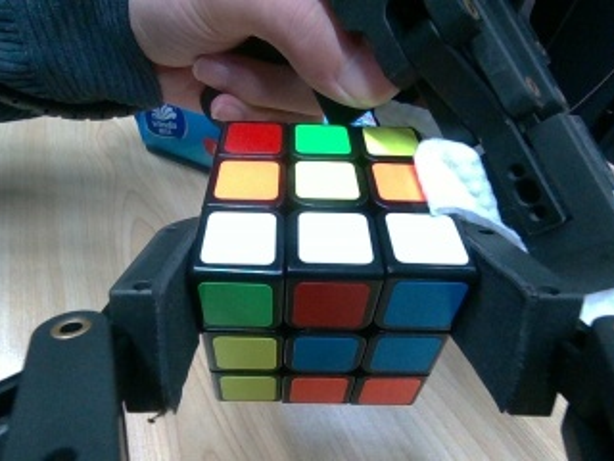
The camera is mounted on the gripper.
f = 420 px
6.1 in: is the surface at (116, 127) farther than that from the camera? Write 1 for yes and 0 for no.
1

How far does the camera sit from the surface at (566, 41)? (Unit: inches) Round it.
It's about 51 in away.

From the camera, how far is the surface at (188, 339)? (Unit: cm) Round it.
Its depth is about 8 cm.

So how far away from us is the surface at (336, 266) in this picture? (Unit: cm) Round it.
Maybe 8 cm.

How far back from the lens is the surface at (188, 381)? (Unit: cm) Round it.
About 19 cm from the camera.

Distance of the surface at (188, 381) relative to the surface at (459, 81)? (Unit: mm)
Estimated: 167 mm.

